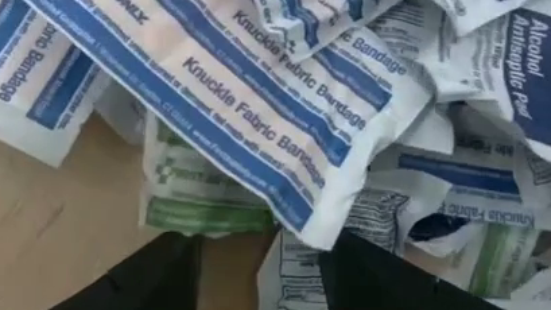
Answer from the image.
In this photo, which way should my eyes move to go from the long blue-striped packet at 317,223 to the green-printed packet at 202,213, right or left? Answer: left
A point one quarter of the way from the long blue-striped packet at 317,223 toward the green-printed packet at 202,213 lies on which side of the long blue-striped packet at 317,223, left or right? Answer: left
